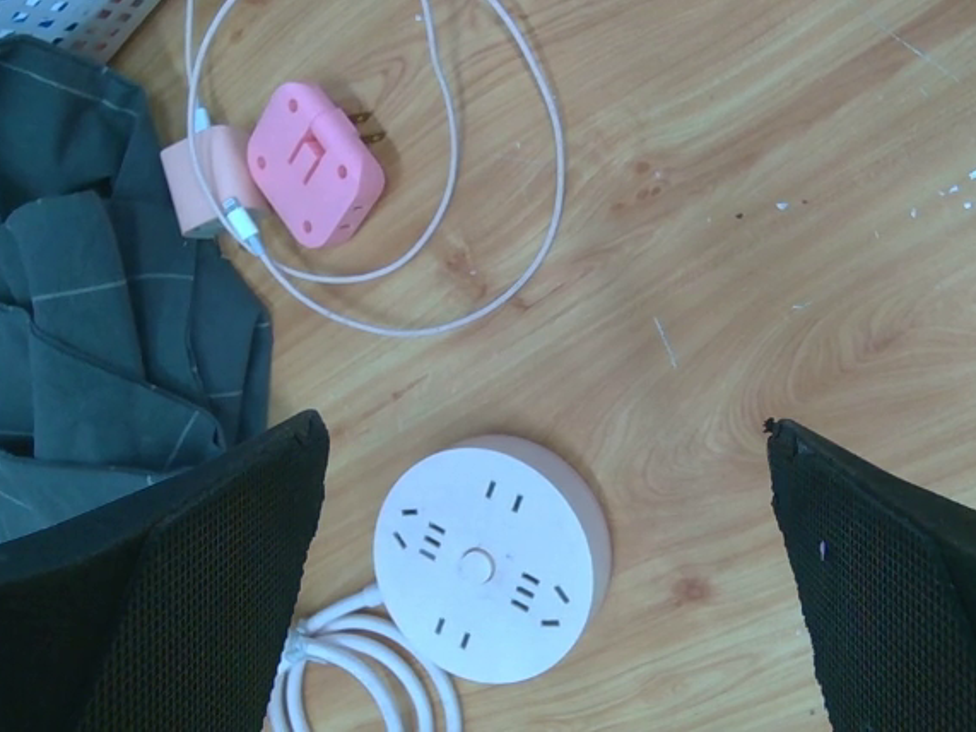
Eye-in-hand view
- From the fingertips, how far forward (along the gripper axis) is the grey cloth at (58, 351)?
- Approx. 107 millimeters.
- Estimate the distance from the fingertips to the pink cube charger at (315, 168).
- Approx. 229 millimeters.
- Quick sanity check: is the white plug at (491, 536) closer than 400 millimeters to the end effector tips?
- Yes.
- How far must I translate sideways so my jaws align with the grey cloth?
- Left by 210 millimeters.
